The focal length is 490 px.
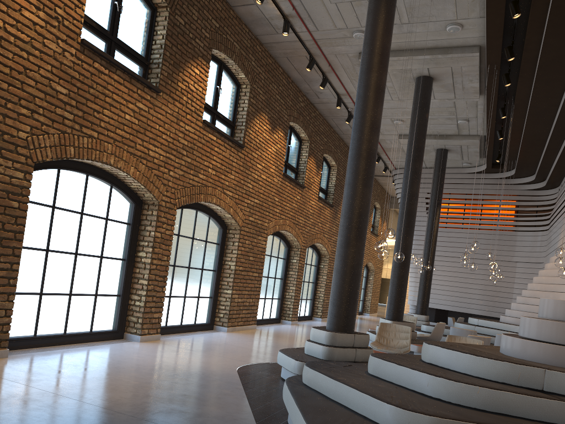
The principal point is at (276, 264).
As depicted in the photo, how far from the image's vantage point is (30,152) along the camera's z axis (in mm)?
5488

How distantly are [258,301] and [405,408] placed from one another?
27.5 ft

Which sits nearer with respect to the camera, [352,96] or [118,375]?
[118,375]

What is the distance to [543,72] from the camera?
9150 mm

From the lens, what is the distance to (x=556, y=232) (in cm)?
1350

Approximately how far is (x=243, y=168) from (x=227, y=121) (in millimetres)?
987

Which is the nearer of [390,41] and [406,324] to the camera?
[390,41]

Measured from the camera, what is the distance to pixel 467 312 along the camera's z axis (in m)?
17.5

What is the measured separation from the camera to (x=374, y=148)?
6379 millimetres

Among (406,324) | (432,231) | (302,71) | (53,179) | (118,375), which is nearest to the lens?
(118,375)

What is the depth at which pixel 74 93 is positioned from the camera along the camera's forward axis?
597 centimetres

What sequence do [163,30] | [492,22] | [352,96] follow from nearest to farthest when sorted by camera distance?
[163,30]
[492,22]
[352,96]

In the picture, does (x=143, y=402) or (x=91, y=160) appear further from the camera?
(x=91, y=160)

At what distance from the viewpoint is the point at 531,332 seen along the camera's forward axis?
13.2ft

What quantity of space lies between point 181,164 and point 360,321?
40.4 ft

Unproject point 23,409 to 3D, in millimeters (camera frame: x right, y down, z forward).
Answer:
(-2017, 1151, 3873)

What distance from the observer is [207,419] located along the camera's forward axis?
4227 mm

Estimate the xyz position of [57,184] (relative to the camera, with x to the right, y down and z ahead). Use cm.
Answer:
(-285, -104, 631)

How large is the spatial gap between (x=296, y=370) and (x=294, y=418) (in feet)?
7.15

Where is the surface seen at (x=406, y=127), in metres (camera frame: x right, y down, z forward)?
(3.80, -4.03, 14.27)

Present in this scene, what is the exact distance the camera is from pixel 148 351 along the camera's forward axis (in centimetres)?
700

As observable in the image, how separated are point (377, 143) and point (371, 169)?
14.6 inches

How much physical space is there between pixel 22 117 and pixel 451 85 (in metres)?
8.89
